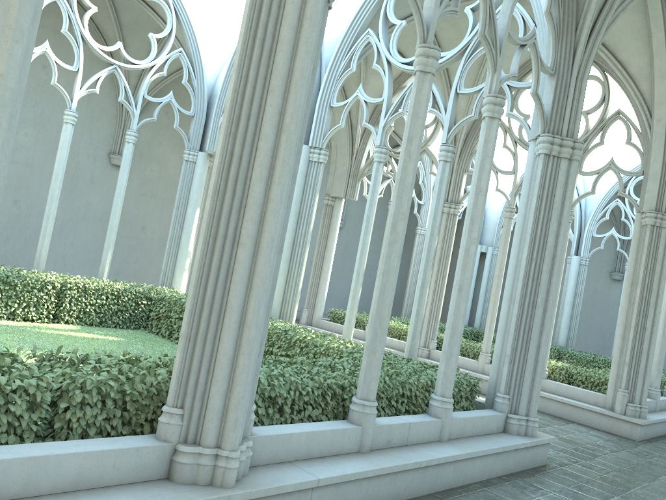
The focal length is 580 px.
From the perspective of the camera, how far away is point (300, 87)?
3890 millimetres

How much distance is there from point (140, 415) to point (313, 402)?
5.63ft

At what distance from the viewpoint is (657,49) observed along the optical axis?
33.3ft

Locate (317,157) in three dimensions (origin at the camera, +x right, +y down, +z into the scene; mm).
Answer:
(-275, -1670, 10394)

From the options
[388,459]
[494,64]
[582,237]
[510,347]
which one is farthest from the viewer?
[582,237]

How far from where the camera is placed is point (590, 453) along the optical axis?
8.38 m

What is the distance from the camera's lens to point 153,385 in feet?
13.1

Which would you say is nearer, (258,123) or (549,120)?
(258,123)

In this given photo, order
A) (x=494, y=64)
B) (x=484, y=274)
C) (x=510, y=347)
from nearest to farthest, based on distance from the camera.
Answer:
(x=494, y=64), (x=510, y=347), (x=484, y=274)

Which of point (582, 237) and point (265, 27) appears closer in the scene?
point (265, 27)

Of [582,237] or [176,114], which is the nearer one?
[176,114]

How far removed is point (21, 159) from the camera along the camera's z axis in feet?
47.5

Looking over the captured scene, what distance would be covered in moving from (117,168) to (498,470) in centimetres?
1352

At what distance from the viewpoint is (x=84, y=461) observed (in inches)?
131

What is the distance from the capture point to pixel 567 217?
23.6 feet

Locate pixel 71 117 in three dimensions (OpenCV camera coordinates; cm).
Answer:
(-507, -256, 1117)

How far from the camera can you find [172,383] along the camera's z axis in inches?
149

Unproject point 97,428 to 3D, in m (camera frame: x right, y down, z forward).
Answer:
(-1.57, 1.19, 3.84)

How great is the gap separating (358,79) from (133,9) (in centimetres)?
594

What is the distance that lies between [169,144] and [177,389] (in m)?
14.7

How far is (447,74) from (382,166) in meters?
5.10

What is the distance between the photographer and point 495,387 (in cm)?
735

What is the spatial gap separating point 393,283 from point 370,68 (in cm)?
1097
